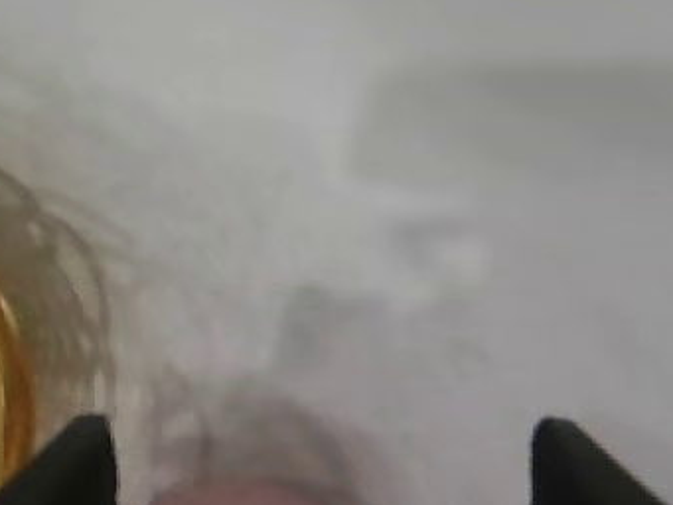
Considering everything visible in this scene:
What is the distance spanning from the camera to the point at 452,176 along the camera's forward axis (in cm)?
20.9

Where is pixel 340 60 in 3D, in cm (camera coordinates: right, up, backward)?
(0.1, 4.1, -21.4)

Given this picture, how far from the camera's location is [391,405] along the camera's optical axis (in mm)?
213

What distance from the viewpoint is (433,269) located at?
210 mm

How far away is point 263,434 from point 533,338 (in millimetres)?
61

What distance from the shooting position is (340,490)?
0.215 m

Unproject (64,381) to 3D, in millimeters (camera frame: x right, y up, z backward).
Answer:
(-61, -29, -229)

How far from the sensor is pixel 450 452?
8.27 inches

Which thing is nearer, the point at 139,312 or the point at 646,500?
the point at 646,500

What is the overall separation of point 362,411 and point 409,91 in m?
0.068

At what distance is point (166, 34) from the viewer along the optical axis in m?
0.223

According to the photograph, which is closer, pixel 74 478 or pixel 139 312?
pixel 74 478

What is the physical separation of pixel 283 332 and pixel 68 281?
0.051 meters

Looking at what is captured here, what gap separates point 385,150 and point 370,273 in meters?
0.026

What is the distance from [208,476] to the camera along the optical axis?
0.728 feet

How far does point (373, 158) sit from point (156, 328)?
6.1 cm

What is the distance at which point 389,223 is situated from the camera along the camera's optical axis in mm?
212

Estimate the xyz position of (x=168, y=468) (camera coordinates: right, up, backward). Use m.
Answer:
(-0.037, -0.048, -0.224)

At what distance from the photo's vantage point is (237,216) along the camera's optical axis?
0.220 m

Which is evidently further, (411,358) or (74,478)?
(411,358)

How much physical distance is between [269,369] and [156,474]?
35 mm
